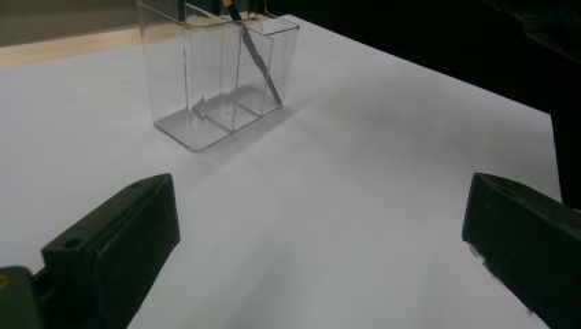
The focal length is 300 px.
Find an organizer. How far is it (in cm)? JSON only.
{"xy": [218, 59], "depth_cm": 21.0}
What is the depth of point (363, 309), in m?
0.17
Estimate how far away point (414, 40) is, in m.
0.84
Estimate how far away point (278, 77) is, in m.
0.29
